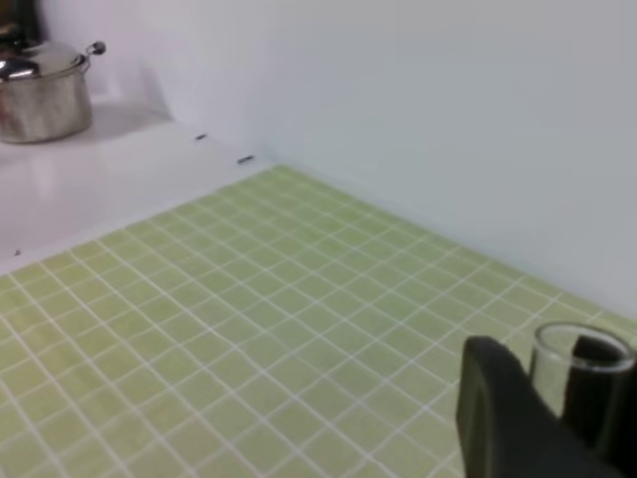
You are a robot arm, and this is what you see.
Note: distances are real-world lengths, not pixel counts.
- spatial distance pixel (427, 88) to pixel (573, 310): 31.2 centimetres
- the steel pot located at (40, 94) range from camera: 111.6 centimetres
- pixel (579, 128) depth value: 62.9 centimetres
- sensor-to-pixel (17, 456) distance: 52.4 centimetres
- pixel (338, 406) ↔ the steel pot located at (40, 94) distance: 87.3 centimetres
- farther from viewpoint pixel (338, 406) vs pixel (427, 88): pixel (427, 88)
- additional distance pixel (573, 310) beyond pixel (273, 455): 15.9 centimetres
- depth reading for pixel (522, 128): 67.5 centimetres
